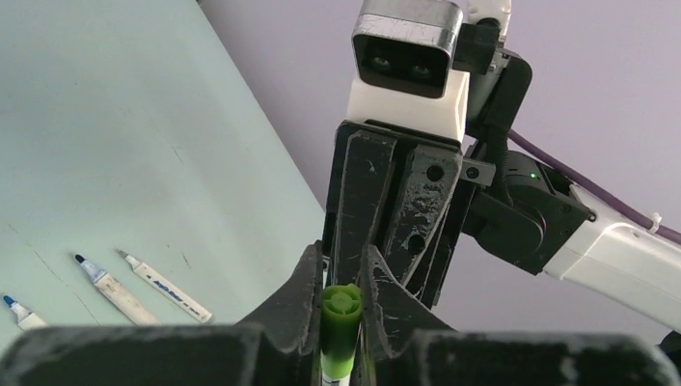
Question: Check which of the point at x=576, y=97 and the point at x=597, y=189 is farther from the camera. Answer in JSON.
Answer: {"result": "point at x=576, y=97"}

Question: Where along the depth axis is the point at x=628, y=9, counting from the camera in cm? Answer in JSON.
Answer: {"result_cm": 55.2}

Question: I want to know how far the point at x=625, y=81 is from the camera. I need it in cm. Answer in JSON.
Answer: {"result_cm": 57.1}

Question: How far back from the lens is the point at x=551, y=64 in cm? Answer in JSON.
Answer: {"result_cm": 59.9}

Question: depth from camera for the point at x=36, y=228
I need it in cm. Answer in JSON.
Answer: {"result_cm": 33.7}

